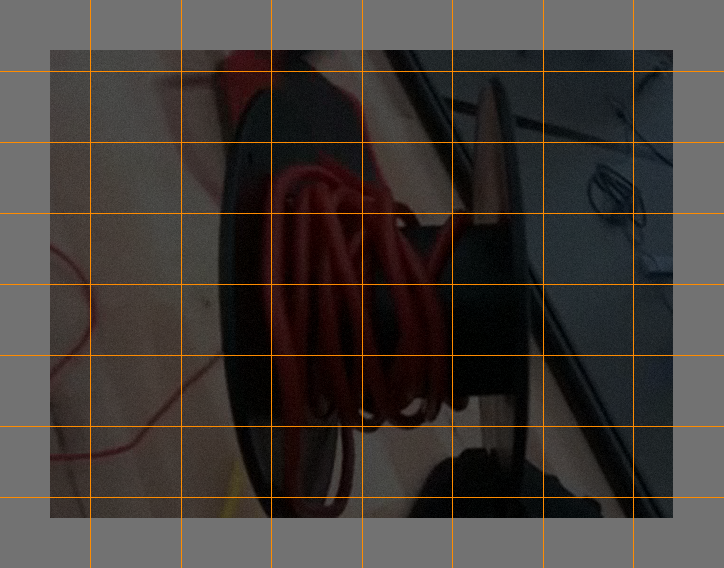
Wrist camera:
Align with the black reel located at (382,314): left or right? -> left
